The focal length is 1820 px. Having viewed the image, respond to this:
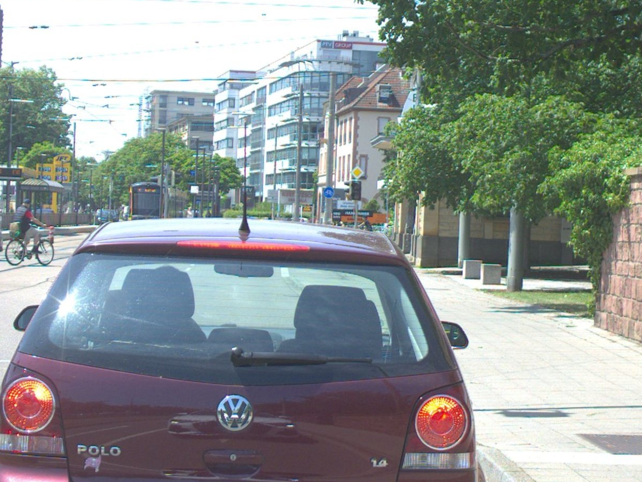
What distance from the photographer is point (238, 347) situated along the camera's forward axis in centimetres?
577

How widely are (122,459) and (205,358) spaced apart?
1.37m

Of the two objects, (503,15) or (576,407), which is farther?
(503,15)

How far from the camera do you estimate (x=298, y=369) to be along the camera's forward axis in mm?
5428

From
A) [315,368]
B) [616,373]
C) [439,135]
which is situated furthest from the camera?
[439,135]

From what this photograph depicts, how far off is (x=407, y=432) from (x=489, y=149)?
37.3 meters

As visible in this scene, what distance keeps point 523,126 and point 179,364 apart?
3488 centimetres

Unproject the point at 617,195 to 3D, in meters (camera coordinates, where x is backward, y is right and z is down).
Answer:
(-22.57, 3.66, -0.55)

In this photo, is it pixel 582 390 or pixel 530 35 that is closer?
pixel 582 390

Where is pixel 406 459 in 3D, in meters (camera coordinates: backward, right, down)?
(-5.42, 0.25, 0.64)

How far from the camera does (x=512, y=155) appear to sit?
133ft

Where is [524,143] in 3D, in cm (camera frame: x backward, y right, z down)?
(-3990, 445, -211)

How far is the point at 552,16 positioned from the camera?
28.8 m

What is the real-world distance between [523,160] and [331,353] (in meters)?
33.7

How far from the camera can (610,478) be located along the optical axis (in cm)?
1040

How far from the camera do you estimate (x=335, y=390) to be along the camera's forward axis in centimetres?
537

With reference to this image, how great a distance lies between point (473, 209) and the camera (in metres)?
51.3

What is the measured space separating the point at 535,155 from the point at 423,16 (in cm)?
1131

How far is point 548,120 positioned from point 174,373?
34713 mm

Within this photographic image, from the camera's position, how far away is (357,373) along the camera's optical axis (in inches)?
230

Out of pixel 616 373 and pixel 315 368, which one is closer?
pixel 315 368

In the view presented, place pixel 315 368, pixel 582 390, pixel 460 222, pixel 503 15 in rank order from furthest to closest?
pixel 460 222 → pixel 503 15 → pixel 582 390 → pixel 315 368

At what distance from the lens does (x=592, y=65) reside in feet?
110
